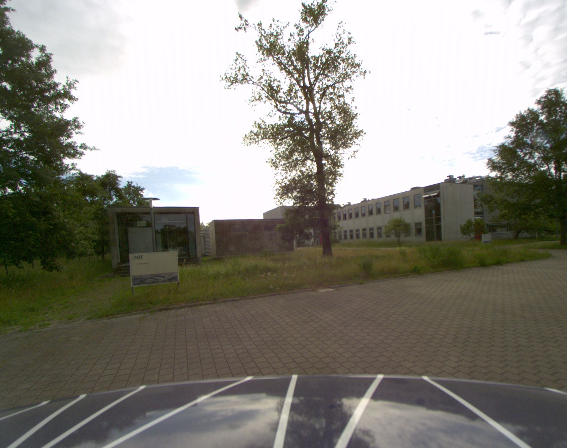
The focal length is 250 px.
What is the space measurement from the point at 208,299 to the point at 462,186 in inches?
1444

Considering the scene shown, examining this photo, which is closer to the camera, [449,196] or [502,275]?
[502,275]

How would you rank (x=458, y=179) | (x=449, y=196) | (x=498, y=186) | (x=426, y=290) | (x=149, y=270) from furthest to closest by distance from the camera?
(x=458, y=179) → (x=449, y=196) → (x=498, y=186) → (x=149, y=270) → (x=426, y=290)

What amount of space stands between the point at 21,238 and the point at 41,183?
244 centimetres

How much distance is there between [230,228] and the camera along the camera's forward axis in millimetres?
26363

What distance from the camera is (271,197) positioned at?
17.7 metres

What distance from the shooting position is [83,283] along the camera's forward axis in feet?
39.6

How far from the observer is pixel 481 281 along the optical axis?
8046 mm

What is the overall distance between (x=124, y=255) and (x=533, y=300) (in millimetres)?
22331

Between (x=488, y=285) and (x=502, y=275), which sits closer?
(x=488, y=285)

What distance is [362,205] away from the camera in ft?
151

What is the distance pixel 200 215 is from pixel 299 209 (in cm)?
854

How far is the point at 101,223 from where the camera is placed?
27.1 metres

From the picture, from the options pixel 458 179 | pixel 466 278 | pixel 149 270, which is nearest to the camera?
pixel 149 270

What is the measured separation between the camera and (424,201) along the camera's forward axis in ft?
111

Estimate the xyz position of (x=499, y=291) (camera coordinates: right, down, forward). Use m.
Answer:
(5.98, 1.86, 6.58)

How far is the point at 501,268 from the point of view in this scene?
33.4 ft

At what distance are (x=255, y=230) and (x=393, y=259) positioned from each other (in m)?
16.6

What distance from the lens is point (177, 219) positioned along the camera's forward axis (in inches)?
939

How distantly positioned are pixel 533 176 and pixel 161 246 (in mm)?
28603

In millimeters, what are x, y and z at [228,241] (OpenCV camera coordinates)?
(-5515, 1903, 26190)

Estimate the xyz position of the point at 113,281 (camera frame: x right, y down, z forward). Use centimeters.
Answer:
(-908, 314, 1383)

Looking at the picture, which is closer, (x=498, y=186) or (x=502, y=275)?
(x=502, y=275)
